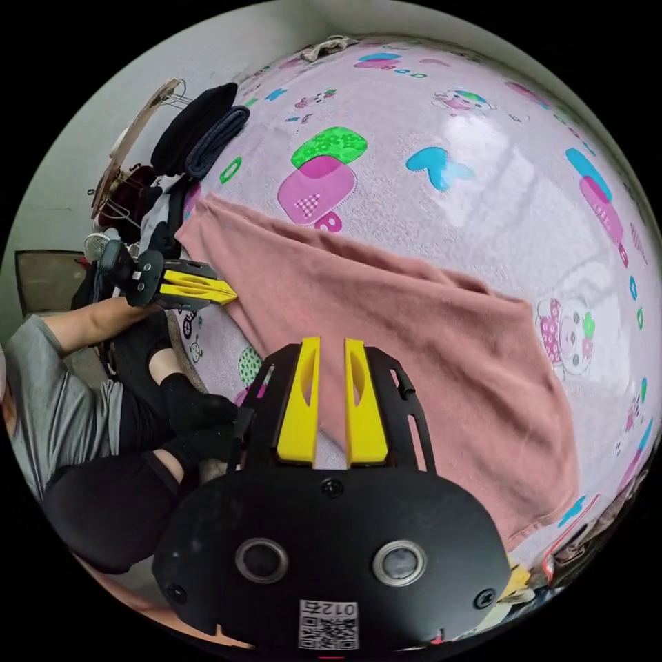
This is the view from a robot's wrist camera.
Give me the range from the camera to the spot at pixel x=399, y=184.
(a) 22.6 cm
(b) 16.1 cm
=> a
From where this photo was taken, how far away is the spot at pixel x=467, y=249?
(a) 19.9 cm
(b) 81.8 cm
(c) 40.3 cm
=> a
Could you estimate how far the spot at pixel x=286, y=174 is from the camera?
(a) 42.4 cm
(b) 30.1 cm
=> b
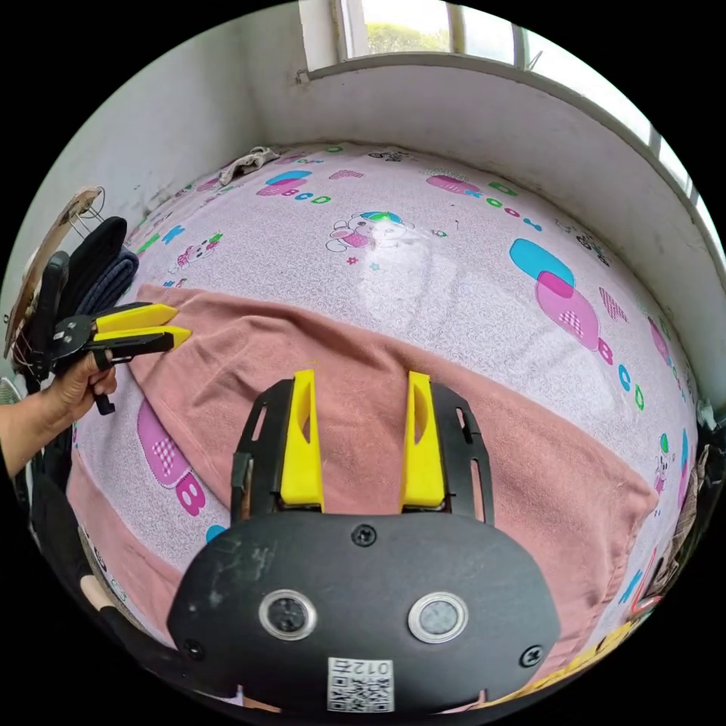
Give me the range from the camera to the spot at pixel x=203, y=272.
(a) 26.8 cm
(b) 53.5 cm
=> a
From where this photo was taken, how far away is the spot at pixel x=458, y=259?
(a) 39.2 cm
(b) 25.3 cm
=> b
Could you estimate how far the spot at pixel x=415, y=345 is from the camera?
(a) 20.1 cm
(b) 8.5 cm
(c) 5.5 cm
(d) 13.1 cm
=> a
